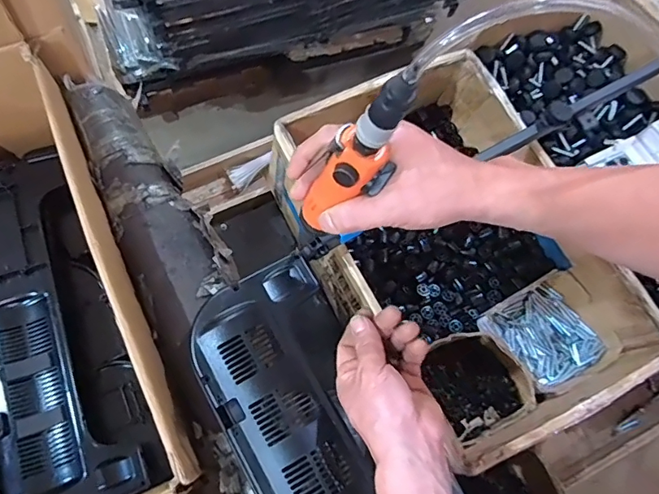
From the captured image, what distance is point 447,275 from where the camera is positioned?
804mm

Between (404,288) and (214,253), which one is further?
(404,288)

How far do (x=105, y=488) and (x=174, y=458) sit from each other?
0.512 ft

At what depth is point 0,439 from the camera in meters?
0.523

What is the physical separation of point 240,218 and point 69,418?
41.2 cm

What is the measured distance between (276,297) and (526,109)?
24.21 inches

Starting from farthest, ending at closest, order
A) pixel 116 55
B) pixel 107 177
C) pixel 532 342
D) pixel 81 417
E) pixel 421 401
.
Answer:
pixel 116 55, pixel 532 342, pixel 107 177, pixel 81 417, pixel 421 401

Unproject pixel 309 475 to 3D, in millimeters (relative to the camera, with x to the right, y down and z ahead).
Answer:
(-22, 231, 481)

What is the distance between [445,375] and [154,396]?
452 millimetres

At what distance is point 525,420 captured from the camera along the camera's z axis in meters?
0.675

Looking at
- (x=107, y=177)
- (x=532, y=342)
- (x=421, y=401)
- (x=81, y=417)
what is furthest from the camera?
(x=532, y=342)

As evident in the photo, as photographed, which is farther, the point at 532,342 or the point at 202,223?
the point at 532,342

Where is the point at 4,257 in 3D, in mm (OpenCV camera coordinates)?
(-435, 15, 601)

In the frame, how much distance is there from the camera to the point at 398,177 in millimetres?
380

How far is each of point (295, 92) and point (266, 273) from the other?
1.305 meters

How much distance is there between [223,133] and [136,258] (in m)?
1.216

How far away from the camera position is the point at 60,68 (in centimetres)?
63.9

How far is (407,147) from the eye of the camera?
0.381m

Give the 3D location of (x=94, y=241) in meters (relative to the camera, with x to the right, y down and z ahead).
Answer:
(-0.261, -0.006, 0.510)

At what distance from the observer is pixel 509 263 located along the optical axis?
795 millimetres

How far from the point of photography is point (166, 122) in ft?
5.309

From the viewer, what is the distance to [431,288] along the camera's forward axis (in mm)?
798

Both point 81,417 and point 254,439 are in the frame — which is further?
point 81,417
